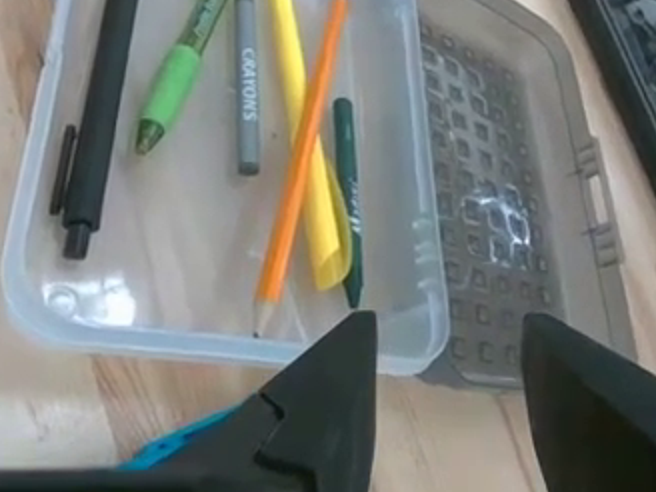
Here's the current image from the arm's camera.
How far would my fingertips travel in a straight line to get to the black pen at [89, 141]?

13.8 cm

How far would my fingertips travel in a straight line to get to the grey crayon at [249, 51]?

17.3 cm

